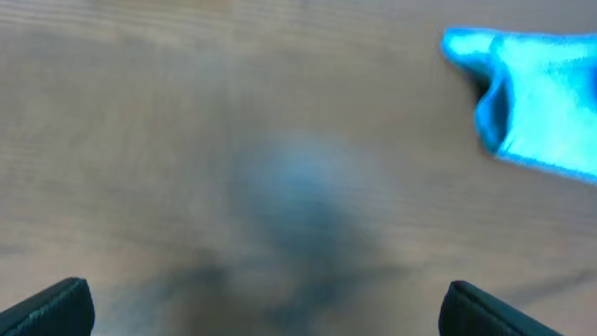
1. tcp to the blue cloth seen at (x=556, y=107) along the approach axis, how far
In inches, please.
Roughly 8.0 inches.
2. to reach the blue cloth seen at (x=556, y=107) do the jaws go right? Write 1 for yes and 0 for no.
1
